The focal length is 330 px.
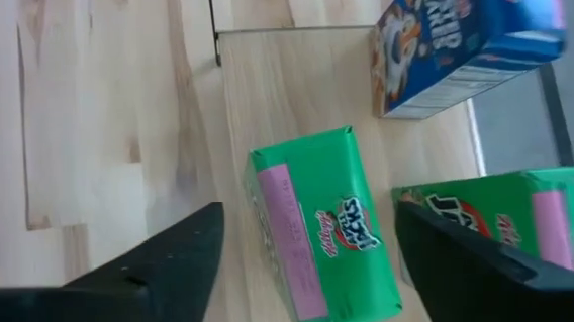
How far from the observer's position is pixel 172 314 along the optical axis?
6.8 centimetres

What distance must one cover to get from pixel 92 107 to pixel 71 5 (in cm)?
9.1

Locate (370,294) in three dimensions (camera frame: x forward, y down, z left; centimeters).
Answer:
(11.6, 4.7, -3.0)

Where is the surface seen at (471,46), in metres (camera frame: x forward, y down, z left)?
(0.154, -0.053, -0.086)

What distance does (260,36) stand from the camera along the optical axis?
255mm

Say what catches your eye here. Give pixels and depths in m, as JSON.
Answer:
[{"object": "green cereal box", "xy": [321, 233], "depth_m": 0.118}]

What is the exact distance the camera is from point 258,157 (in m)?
0.121

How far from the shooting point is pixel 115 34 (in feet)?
0.923

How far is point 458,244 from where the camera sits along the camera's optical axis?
7.5cm

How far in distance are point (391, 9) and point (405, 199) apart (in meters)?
0.133

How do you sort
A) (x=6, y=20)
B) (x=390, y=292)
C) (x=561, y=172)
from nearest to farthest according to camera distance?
1. (x=390, y=292)
2. (x=561, y=172)
3. (x=6, y=20)

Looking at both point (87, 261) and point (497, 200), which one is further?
point (87, 261)

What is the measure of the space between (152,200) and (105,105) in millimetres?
88

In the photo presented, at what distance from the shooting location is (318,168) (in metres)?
0.122

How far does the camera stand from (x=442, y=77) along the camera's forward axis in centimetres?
17.7

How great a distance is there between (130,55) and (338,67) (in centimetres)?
17.5

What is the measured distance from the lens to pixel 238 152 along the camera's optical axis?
9.49 inches

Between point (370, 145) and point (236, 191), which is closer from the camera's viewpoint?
point (370, 145)
